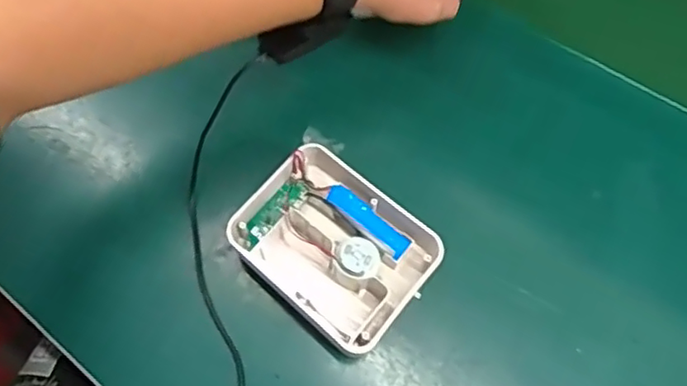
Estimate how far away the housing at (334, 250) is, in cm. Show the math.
Edges: (262, 184), (405, 308)
Real size ~ 13.6 cm
Apparent size = sqrt((405 - 262)**2 + (308 - 184)**2) = 189 px
Focal length ~ 600 px
Distance = focal length * real size / apparent size = 600 * 13.6 / 189 = 43.2 cm
